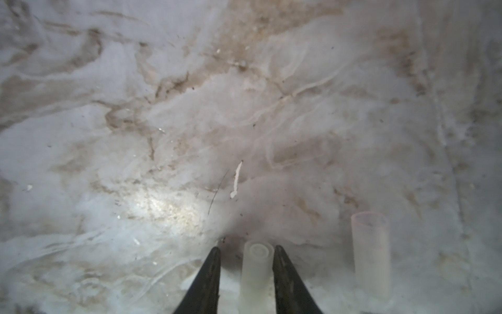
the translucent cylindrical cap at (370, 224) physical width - 19 millimeters.
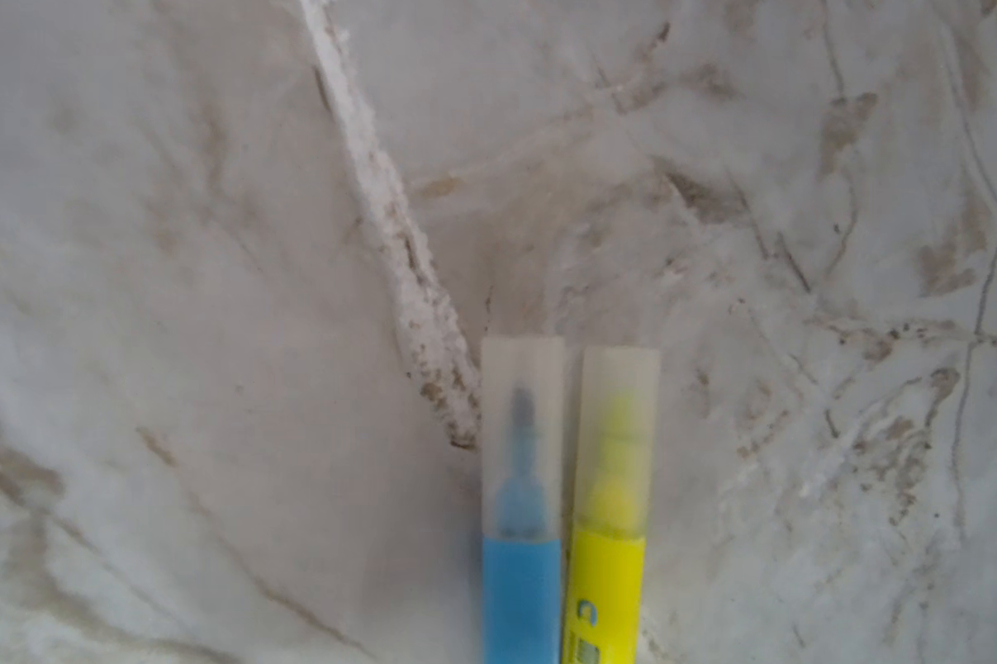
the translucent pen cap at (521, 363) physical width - 18 millimeters.
